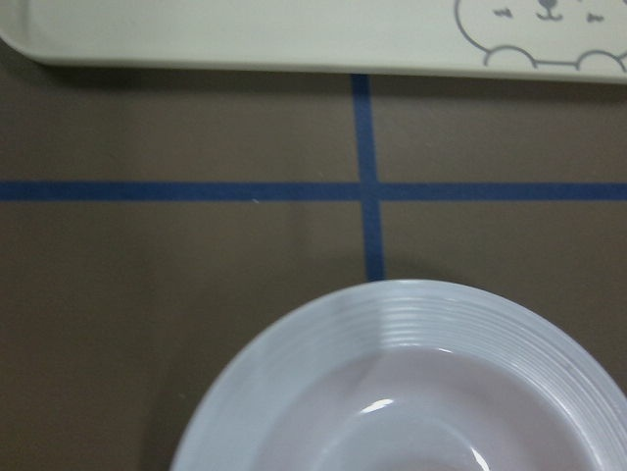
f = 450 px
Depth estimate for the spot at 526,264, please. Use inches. Around 9.6 in
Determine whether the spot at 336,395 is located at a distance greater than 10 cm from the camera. Yes
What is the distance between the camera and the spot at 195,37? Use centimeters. Around 24.5 cm
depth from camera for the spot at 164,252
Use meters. Around 0.229 m
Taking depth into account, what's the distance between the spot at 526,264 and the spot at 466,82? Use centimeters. Around 10.6 cm
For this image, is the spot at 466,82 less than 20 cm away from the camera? No
